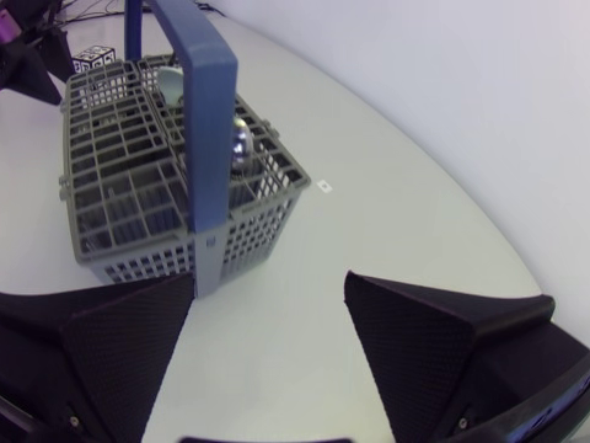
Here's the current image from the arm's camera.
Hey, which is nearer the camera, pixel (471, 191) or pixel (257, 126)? Pixel (257, 126).
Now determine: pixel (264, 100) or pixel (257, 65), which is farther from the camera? Pixel (257, 65).
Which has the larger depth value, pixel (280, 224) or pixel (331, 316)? Pixel (331, 316).
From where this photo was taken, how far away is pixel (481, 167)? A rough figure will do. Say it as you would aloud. Seventeen inches.
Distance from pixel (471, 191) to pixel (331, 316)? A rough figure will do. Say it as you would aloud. Sixteen inches.
